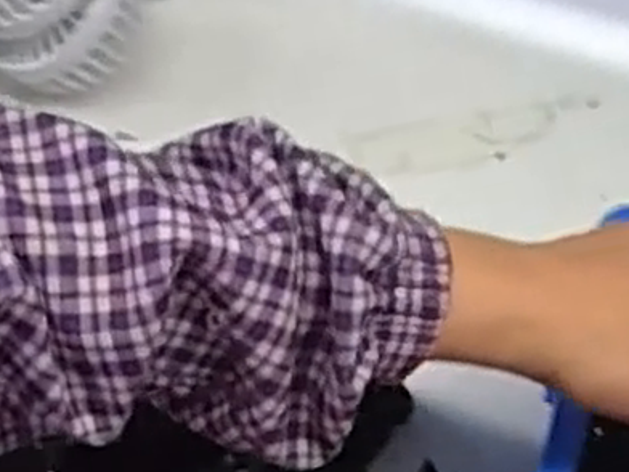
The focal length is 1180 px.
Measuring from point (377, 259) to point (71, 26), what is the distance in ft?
0.965

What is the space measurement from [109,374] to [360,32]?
42.4 cm

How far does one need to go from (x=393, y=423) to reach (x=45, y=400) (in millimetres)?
237

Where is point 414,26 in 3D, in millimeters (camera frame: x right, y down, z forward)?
(59, -125, 714)

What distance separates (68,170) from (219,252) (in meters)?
0.051

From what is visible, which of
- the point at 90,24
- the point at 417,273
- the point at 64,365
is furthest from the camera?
the point at 90,24

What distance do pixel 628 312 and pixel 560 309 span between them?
0.074 feet

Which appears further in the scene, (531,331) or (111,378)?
(531,331)

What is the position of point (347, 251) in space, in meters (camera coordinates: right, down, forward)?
(0.009, 0.004, 0.337)

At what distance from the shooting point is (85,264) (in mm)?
318

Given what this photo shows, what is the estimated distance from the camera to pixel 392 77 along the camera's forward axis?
69.4 cm

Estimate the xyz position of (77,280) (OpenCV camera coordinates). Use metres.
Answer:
(-0.064, 0.012, 0.316)

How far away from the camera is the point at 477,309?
368mm

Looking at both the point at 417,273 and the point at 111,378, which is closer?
the point at 111,378

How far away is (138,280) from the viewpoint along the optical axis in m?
0.314

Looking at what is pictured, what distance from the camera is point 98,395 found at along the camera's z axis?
332 mm

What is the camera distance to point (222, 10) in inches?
27.59

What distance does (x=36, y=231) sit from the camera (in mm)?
315

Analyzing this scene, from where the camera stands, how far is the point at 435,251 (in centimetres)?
36.9

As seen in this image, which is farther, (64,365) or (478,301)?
(478,301)

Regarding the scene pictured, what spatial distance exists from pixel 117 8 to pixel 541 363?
32.1 cm

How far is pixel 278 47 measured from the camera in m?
0.699

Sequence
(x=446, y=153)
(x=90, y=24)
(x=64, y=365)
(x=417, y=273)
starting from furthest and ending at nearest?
(x=446, y=153)
(x=90, y=24)
(x=417, y=273)
(x=64, y=365)
